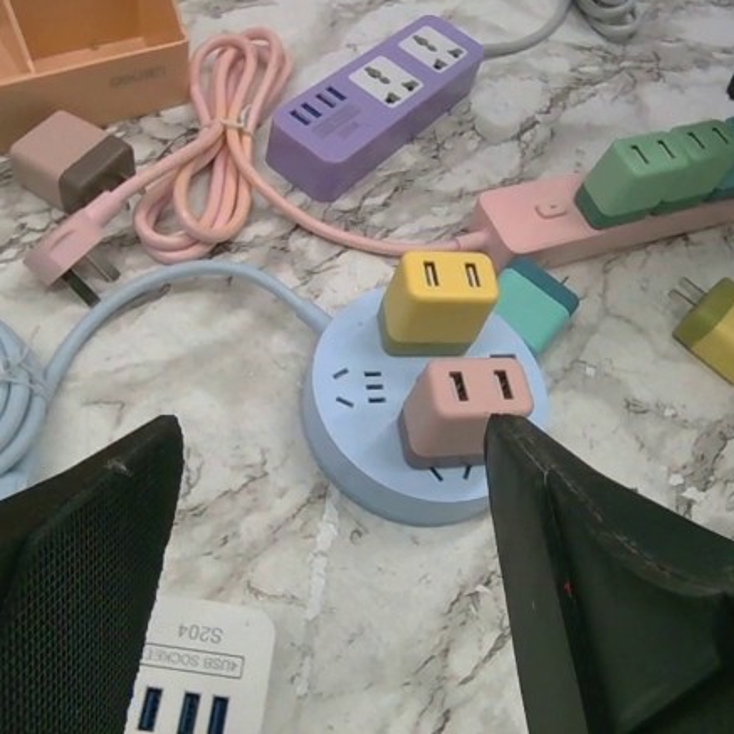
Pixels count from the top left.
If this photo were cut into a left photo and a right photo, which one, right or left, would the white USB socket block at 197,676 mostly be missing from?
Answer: right
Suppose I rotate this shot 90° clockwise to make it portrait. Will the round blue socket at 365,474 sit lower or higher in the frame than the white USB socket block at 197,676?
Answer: lower
